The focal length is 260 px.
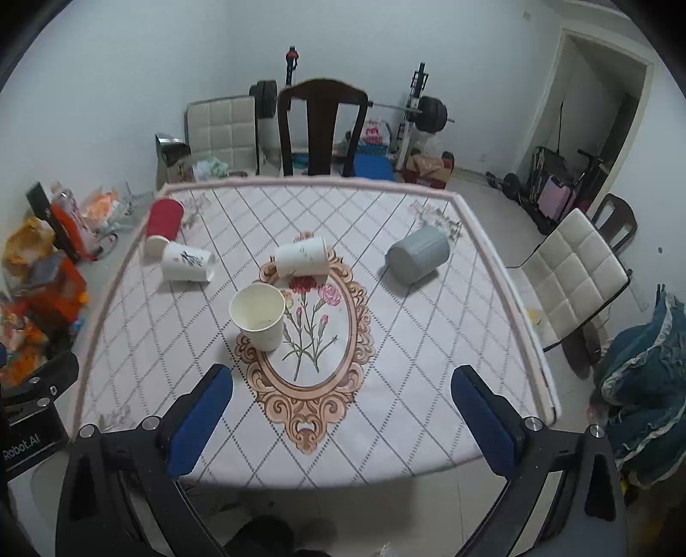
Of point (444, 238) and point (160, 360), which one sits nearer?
point (160, 360)

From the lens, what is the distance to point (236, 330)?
1.306 ft

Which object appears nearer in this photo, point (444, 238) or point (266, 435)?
point (266, 435)

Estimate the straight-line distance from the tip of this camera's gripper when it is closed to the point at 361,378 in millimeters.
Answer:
266

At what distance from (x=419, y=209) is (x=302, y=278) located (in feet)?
1.27

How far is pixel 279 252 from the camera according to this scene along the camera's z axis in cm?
43.8

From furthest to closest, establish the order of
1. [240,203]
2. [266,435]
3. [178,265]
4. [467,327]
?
[240,203] → [467,327] → [178,265] → [266,435]

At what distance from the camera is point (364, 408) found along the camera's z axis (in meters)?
0.35

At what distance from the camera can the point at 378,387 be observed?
1.215 feet

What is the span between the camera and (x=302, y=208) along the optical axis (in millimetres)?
602

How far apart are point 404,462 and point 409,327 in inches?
8.81

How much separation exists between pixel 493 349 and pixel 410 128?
6.970ft

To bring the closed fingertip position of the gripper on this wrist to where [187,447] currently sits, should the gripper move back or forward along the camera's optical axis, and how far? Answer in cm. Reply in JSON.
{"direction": "back", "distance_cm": 5.9}

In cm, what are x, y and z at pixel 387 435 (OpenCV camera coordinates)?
(6.5, 20.2, 32.7)

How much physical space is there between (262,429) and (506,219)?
266.4 cm

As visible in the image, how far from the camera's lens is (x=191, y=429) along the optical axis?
0.248 feet

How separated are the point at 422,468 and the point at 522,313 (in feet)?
1.31

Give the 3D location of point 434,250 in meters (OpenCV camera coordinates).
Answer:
(0.171, -0.074, 0.459)

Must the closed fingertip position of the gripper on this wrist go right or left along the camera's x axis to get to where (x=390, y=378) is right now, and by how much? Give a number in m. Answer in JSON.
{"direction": "right", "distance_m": 0.074}

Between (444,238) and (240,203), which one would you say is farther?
(240,203)

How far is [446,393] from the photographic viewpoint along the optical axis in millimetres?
370

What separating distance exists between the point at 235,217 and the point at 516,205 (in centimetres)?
297.5

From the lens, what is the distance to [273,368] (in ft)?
1.21

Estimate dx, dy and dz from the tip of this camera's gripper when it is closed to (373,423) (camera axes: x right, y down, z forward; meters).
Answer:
(0.045, 0.150, 0.208)

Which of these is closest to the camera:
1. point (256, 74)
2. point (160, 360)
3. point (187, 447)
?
point (187, 447)

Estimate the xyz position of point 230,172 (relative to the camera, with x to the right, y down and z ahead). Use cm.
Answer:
(-59.4, -64.1, 123.1)

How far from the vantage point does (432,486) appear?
32.40 inches
